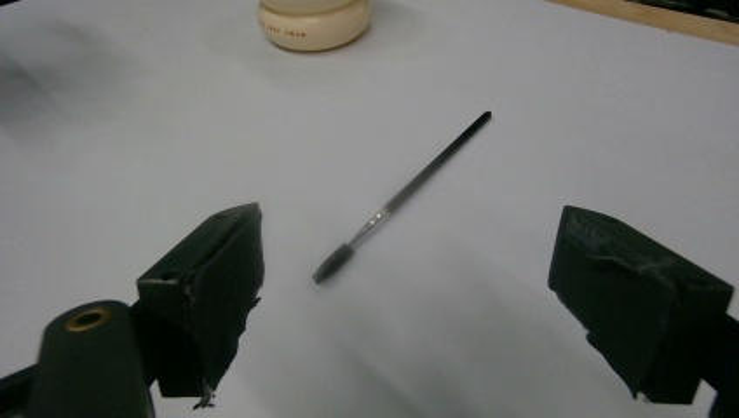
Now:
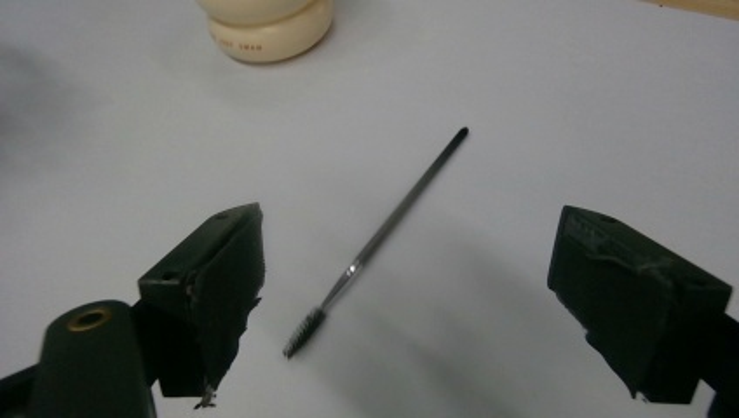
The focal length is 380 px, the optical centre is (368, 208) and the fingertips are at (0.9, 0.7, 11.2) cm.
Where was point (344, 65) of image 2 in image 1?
[378, 58]
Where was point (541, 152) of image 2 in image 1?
[556, 141]
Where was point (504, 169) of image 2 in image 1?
[522, 151]
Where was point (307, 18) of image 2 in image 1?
[349, 14]
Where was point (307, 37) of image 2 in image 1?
[347, 31]
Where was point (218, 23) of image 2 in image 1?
[267, 10]
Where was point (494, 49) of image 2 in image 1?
[516, 54]
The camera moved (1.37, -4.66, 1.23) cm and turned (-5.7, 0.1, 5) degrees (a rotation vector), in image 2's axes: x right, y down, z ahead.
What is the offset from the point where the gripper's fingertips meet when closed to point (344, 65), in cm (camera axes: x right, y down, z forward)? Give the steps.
Match in image 1: (378, 58)
Lens distortion: small
Corrected for the turn = (378, 58) rotated by (5.7, -0.1, -5) degrees = (362, 12)
Shift in y = 12 - 65 = -53 px
Pixels from centre = 12 - 208 = -196 px
Depth = (focal length * move down - pixels from centre * move ahead) / shift = (380 * (-4.66) - (-196) * 1.23) / (-53) = (-1770.8 - (-241.08)) / (-53) = -1529.72 / (-53) = 28.9 cm
Right of the camera = (x - centre x) * depth / focal length = (344 - 368) * 28.9 / 380 = -1.8 cm
Down from the camera = (y - centre y) * depth / focal length = (65 - 208) * 28.9 / 380 = -10.9 cm
Offset = (right, down, depth) - fingertips = (-1.8, -10.9, 28.9) - (0.9, 0.7, 11.2) = (-2.7, -11.6, 17.7) cm
Between the fingers? no
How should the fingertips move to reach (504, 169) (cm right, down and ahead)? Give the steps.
Match in image 1: (522, 151)
Lens distortion: small
Corrected for the turn = (522, 151) rotated by (5.7, -0.1, -5) degrees = (517, 98)
Shift in y = 98 - 169 = -71 px
Pixels from centre = 98 - 208 = -110 px
Depth = (focal length * move down - pixels from centre * move ahead) / shift = (380 * (-4.66) - (-110) * 1.23) / (-71) = (-1770.8 - (-135.3)) / (-71) = -1635.5 / (-71) = 23.0 cm
Right of the camera = (x - centre x) * depth / focal length = (504 - 368) * 23.0 / 380 = 8.2 cm
Down from the camera = (y - centre y) * depth / focal length = (169 - 208) * 23.0 / 380 = -2.4 cm
Offset = (right, down, depth) - fingertips = (8.2, -2.4, 23.0) - (0.9, 0.7, 11.2) = (7.3, -3.1, 11.8) cm
Between the fingers? no
